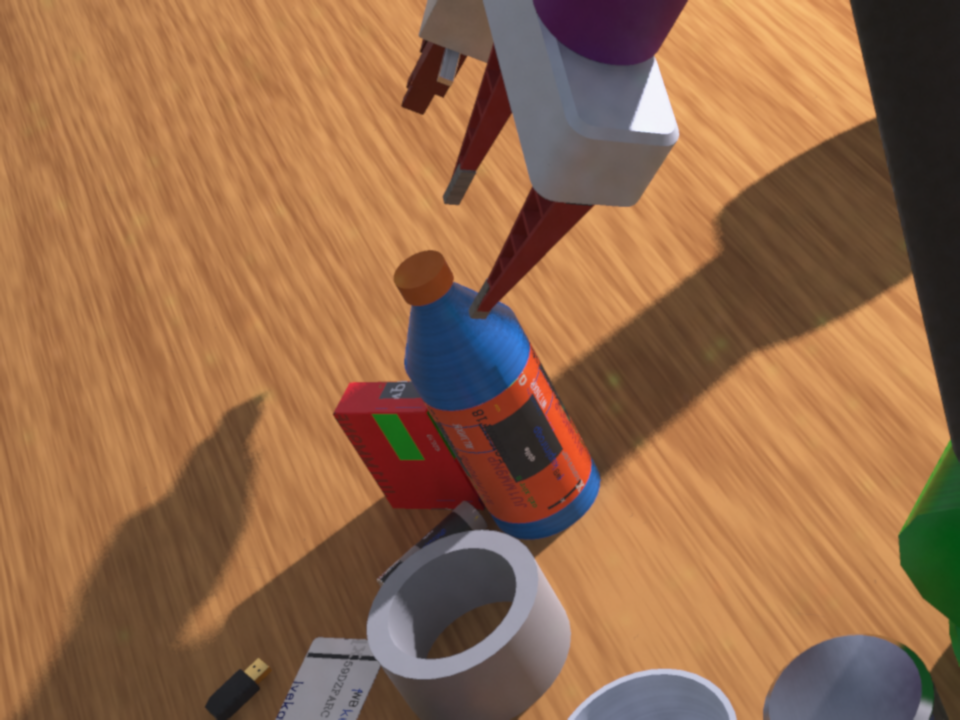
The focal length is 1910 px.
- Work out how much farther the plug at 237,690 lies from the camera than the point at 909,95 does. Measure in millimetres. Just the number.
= 453
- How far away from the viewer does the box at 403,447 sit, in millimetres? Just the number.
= 1128
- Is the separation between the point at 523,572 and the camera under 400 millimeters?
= no
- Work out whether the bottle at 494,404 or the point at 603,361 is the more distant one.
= point at 603,361
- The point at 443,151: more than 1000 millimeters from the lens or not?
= yes
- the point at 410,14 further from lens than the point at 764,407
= yes
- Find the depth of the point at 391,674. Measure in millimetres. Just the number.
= 1018
